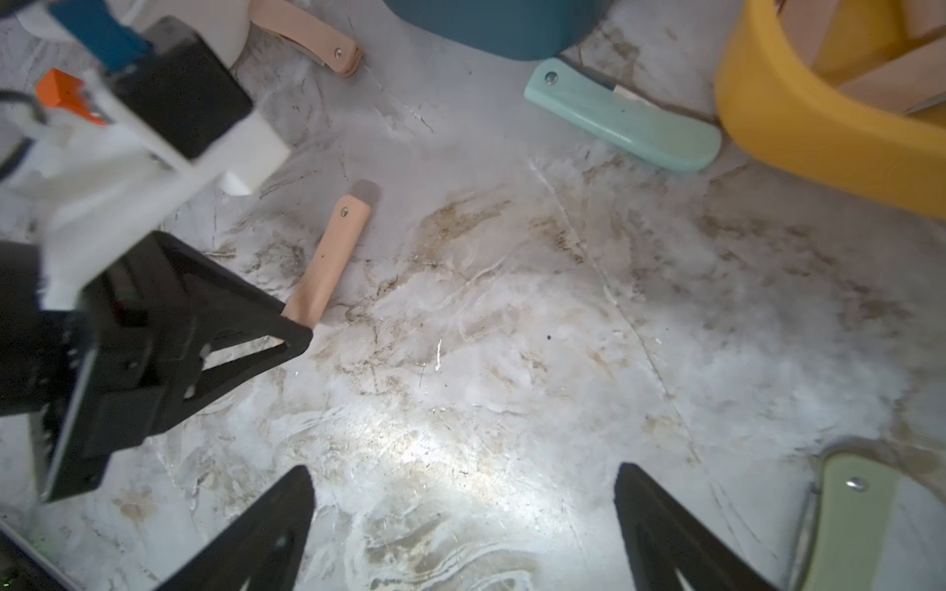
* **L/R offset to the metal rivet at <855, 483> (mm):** 162 to the right
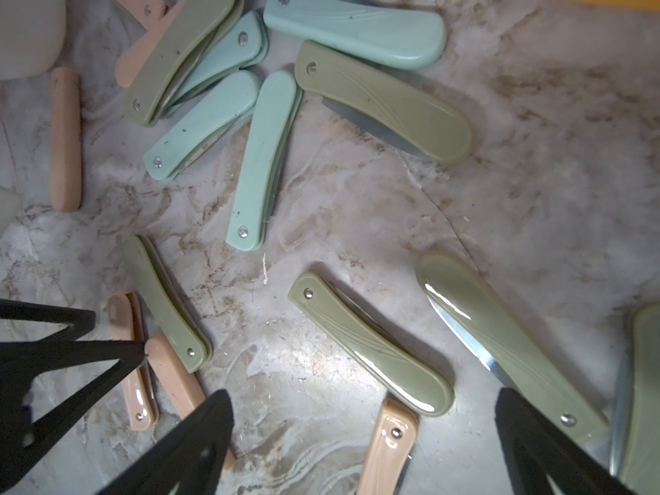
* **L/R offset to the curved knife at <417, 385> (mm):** 24 to the right
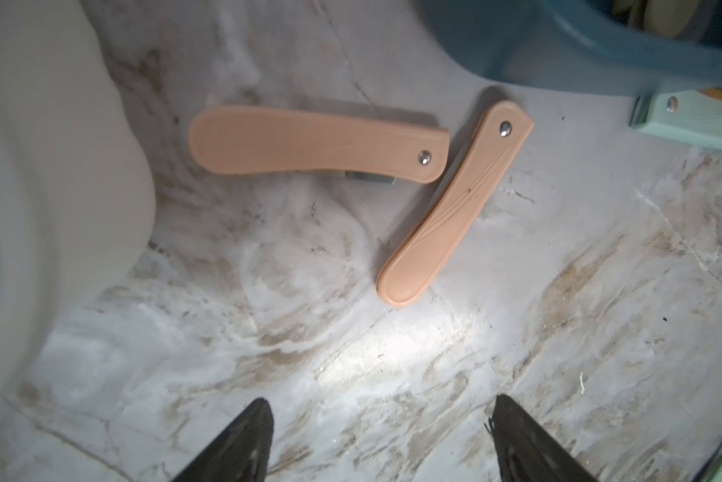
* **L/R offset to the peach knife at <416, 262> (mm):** 15 to the right
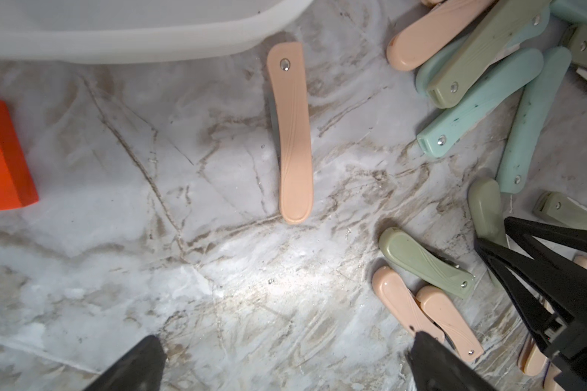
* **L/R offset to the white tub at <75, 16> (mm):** 103 to the left
